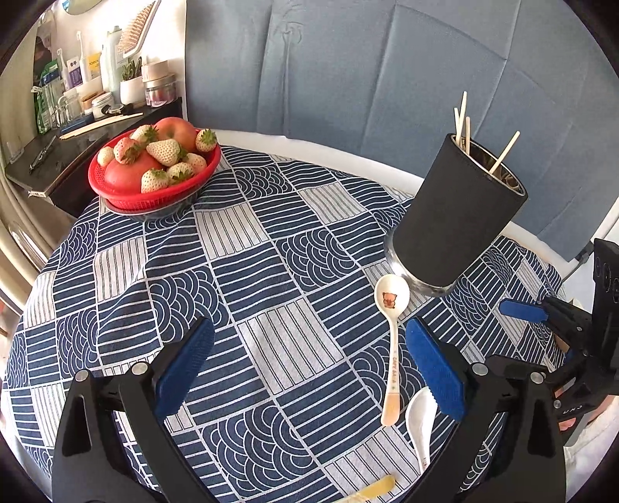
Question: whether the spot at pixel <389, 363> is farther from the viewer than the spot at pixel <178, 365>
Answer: Yes

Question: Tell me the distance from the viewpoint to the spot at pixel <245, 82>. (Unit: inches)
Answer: 13.9

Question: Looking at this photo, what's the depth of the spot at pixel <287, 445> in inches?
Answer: 5.7

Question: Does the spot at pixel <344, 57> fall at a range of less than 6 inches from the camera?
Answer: No

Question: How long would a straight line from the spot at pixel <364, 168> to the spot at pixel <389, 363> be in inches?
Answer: 14.0

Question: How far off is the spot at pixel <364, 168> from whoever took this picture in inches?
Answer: 17.0

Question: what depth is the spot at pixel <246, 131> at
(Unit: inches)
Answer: 17.2

